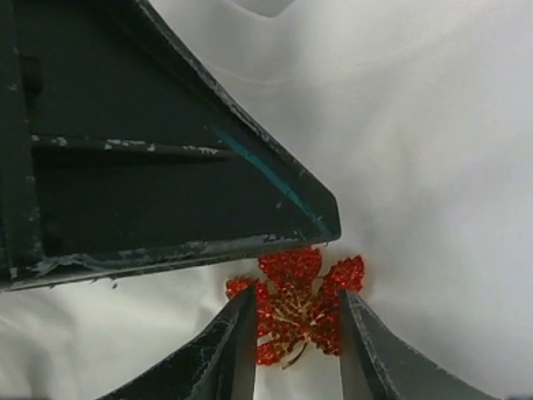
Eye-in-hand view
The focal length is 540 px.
Prompt: The cloth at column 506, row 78 sideways from the fingers: how far, in m? Answer in a sentence.
Response: The lateral move that lines the hand up with the cloth is 0.061 meters right.

Prompt: Distance of the orange-red glittering leaf-shaped brooch from the lens, in m? Answer in a sentence.
Response: From the lens, the orange-red glittering leaf-shaped brooch is about 0.168 meters away.

Prompt: Along the approach direction, how far is the cloth past the fingertips, in m? Answer in a sentence.
Response: The remaining forward travel before the fingers are even with the cloth is 0.054 meters.

